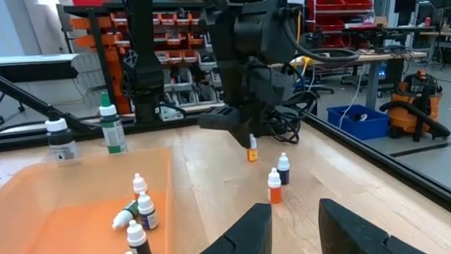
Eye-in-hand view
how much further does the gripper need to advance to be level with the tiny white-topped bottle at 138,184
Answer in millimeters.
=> Around 239 millimeters forward.
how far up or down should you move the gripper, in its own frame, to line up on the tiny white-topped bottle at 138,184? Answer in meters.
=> Move 0.102 meters down.
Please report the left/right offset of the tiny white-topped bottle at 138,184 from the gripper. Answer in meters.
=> 0.176 meters left or so.
